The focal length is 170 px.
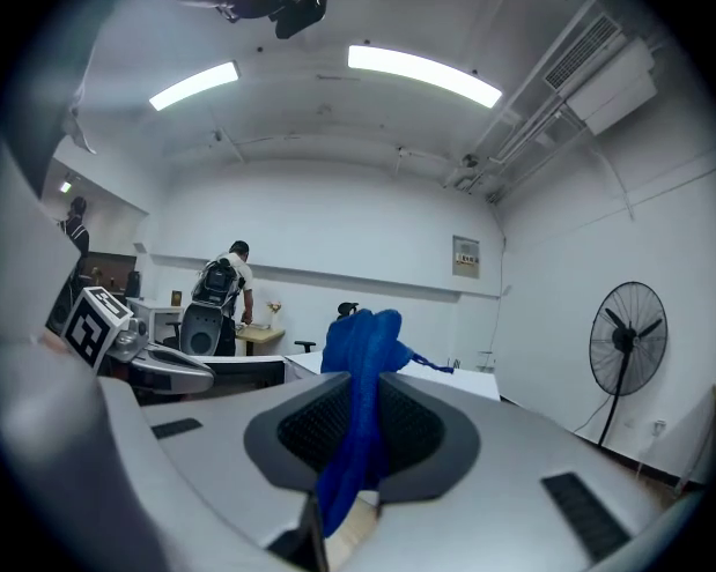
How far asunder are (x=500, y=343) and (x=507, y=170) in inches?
94.96

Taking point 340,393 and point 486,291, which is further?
point 486,291

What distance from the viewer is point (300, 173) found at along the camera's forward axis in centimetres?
211.0

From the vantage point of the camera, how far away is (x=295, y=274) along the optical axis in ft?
6.845

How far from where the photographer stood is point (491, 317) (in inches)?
82.27

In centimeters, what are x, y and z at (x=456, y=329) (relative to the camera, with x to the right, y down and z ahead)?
(129.1, 58.0, 207.8)

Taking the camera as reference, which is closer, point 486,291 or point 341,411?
point 341,411

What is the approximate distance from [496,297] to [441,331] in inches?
40.06

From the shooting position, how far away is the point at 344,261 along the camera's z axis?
203.7 cm

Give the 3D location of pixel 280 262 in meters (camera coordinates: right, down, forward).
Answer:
(-0.926, -0.276, 1.993)

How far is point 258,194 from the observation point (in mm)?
2049

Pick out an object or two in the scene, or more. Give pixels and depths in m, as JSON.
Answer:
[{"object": "cloth", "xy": [359, 371], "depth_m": 0.109}]

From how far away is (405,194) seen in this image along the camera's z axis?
2170mm

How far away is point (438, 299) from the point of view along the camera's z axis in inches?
84.20

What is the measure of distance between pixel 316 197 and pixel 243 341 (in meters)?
1.961

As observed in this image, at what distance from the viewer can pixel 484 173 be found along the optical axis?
1853 mm

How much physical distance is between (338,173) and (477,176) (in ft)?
6.348
